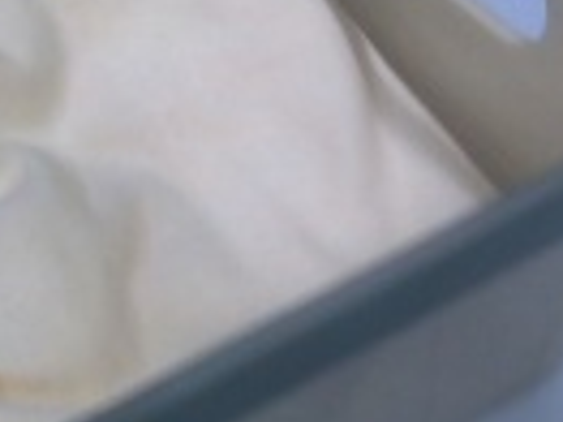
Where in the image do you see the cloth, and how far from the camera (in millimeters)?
x=88, y=148, 266 millimeters

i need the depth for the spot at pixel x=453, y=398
202 millimeters

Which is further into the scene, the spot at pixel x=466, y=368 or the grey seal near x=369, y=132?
no grey seal in view

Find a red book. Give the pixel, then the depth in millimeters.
not visible

